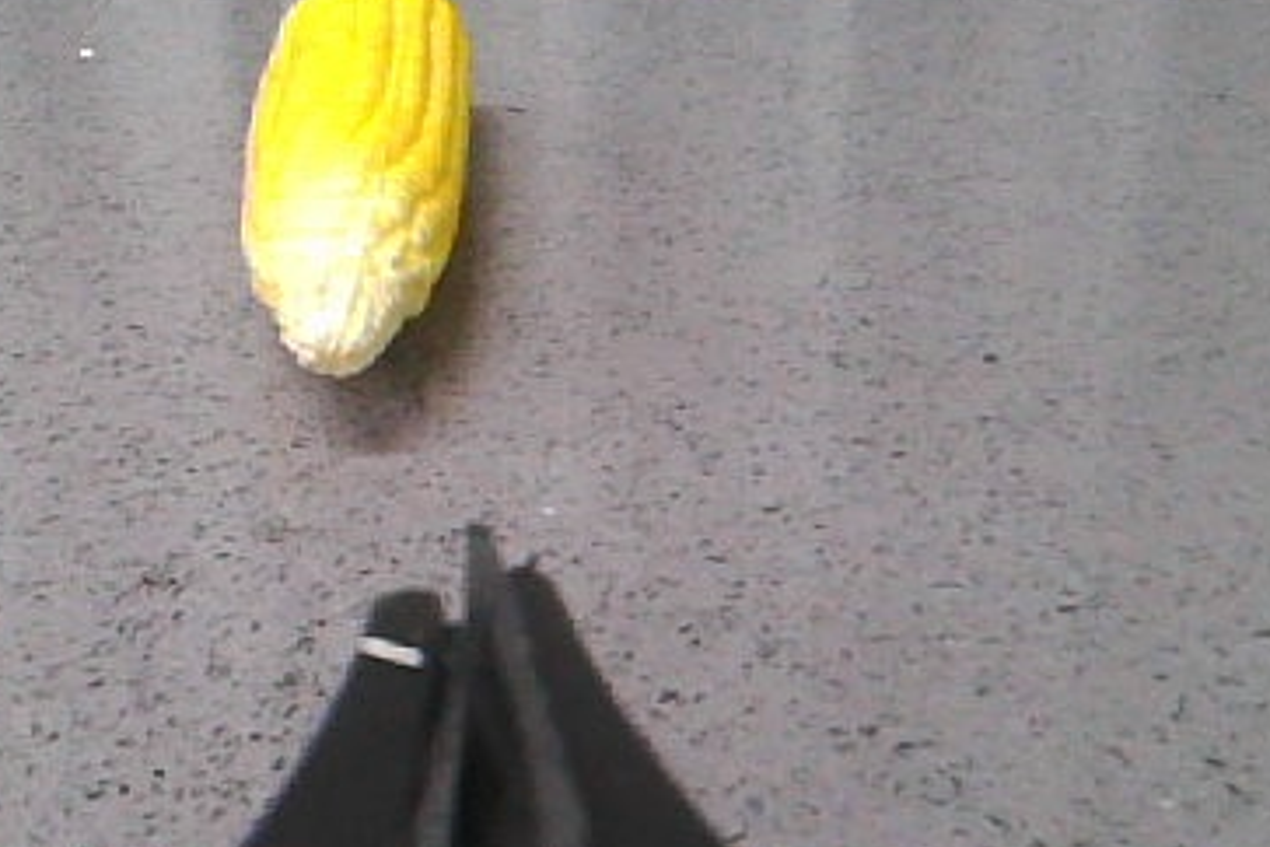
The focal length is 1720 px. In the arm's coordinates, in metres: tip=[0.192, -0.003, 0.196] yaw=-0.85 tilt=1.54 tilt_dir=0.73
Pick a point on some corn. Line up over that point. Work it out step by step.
Corn: at (358, 159)
Spot straight below the gripper: below the picture
Offset right in the picture ≈ -0.024 m
Offset up in the picture ≈ 0.224 m
Picture right, in the arm's axes = (cos(yaw), sin(yaw)) = (cos(-0.85), sin(-0.85)) = (0.660, -0.751)
Picture up, in the arm's axes = (-sin(yaw), cos(yaw)) = (0.751, 0.660)
Move = offset right × picture right + offset up × picture up = -0.024 × (0.660, -0.751) + 0.224 × (0.751, 0.660) = (0.152, 0.166) m
Goal = tip + move = (0.192, -0.003) + (0.152, 0.166) = (0.344, 0.163) m
Distance to move = √(0.152² + 0.166²) = 0.225 m
Already lined up (within 0.02 m)? 0.225 ≥ 0.02, so no
